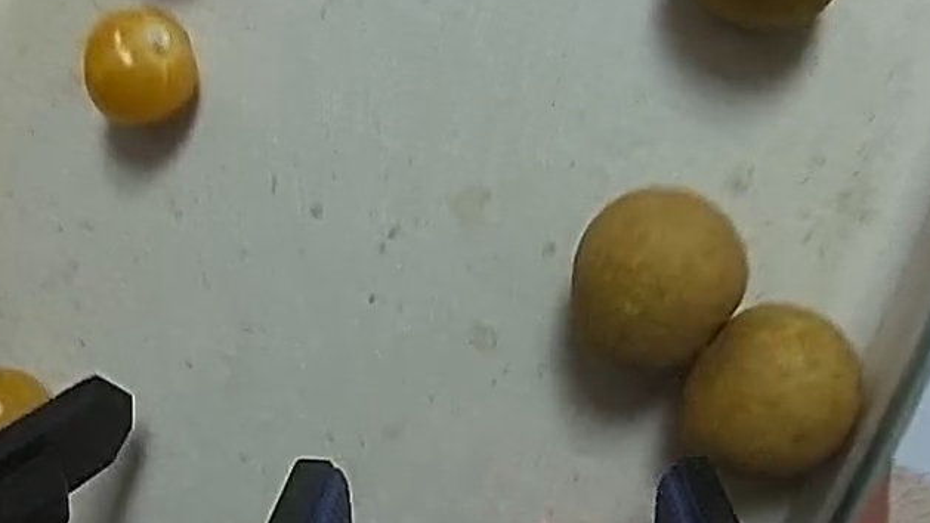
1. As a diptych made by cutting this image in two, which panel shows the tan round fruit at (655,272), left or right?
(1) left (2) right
2
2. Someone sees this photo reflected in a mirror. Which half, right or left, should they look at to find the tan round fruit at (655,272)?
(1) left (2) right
1
